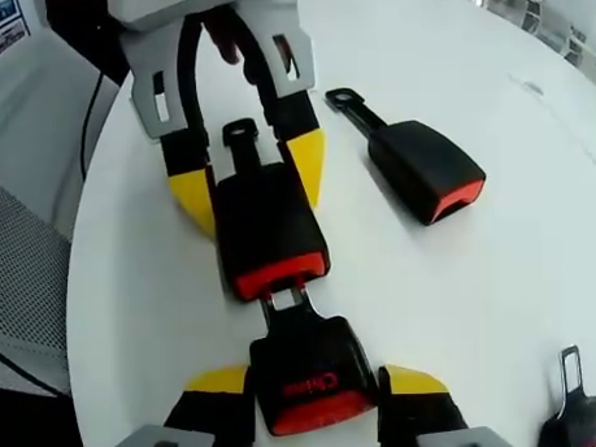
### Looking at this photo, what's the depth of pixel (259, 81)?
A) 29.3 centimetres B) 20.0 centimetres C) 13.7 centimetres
C

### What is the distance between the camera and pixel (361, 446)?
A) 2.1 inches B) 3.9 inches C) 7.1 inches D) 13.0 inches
B

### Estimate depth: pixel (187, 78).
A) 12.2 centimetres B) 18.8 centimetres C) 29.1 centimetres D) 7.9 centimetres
A

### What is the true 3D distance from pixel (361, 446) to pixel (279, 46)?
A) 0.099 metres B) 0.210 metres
B

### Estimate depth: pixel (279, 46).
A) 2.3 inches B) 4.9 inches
B

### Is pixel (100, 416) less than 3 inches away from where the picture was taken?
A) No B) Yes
A

